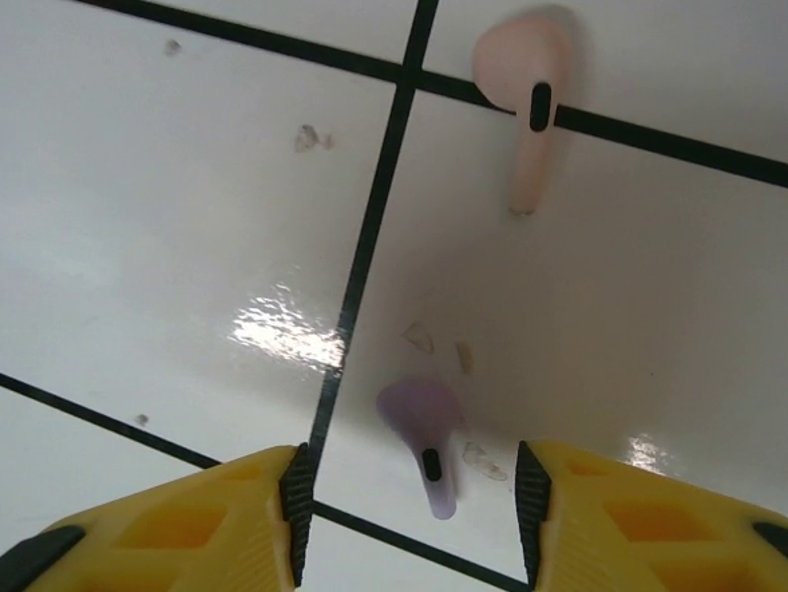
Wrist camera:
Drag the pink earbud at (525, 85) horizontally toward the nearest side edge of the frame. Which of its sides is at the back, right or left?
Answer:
left
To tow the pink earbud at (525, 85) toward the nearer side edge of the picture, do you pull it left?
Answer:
no
